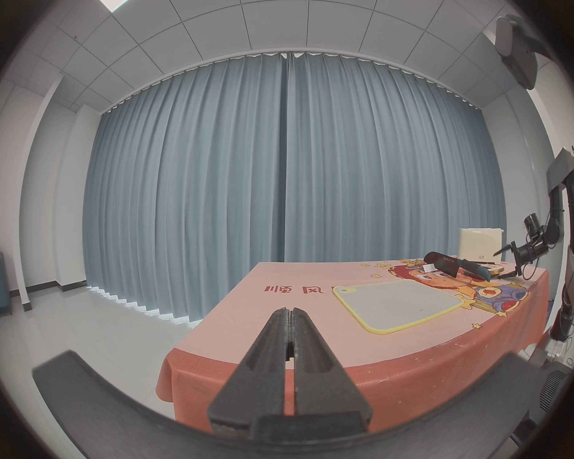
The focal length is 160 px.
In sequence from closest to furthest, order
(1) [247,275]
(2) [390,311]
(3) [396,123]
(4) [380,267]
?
(2) [390,311]
(1) [247,275]
(4) [380,267]
(3) [396,123]

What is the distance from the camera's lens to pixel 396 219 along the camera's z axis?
1173mm

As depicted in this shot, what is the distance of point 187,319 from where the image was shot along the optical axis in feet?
4.179

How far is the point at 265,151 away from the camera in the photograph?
118.4 cm

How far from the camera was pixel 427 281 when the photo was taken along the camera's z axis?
1.162ft

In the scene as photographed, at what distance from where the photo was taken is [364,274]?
491mm

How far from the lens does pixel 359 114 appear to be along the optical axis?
116.4cm

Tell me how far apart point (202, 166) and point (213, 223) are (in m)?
0.505

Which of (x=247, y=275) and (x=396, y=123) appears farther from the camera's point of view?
(x=396, y=123)

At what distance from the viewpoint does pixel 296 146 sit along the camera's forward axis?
3.856 ft

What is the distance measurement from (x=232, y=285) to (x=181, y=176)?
41.76 inches

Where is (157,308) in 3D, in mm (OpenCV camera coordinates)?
(-1359, 838, 1265)

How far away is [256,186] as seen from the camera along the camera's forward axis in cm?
118.3

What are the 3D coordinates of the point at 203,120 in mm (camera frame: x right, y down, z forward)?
(-787, -1028, 1209)

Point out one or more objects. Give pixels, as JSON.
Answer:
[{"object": "white panelled ceiling", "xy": [265, 23]}]

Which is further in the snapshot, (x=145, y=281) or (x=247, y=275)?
(x=145, y=281)

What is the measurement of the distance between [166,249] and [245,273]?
796 mm

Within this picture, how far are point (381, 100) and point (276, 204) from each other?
1491 millimetres
